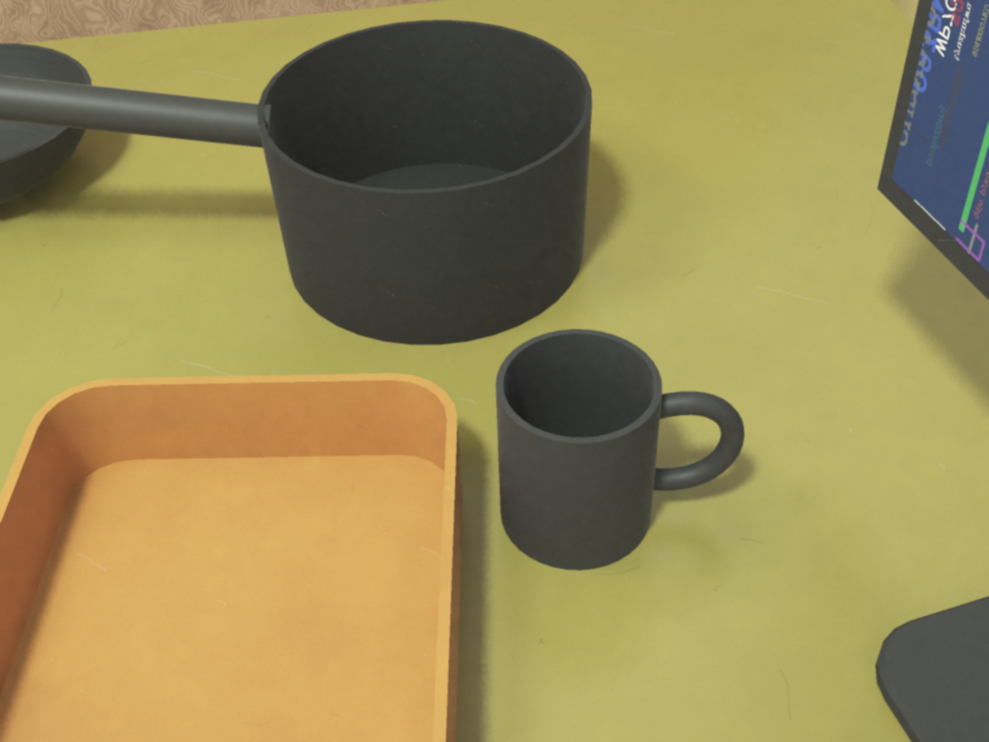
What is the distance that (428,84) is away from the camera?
0.71m

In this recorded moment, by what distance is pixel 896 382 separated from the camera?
595 millimetres

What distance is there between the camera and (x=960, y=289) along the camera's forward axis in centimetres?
64.6

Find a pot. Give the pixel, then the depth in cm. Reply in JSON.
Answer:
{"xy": [396, 138], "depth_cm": 72.5}

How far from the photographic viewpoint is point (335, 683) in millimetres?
475

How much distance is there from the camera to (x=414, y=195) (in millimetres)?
560

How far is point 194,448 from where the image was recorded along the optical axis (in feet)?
1.84

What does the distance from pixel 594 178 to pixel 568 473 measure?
301 mm

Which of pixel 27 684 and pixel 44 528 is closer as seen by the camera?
pixel 27 684

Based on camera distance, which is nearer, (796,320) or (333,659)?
(333,659)

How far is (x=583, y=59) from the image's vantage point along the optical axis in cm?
83.8

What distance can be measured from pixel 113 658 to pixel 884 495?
1.100 feet

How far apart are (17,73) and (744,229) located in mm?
468

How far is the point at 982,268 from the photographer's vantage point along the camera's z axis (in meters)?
0.48

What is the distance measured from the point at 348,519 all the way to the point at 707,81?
0.43 meters

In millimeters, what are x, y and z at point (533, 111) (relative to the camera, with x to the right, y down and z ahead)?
(22, -147, 692)

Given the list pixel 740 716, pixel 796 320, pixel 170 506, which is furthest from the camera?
pixel 796 320

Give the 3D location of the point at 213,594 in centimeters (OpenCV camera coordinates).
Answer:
(-11.7, 9.3, 50.9)
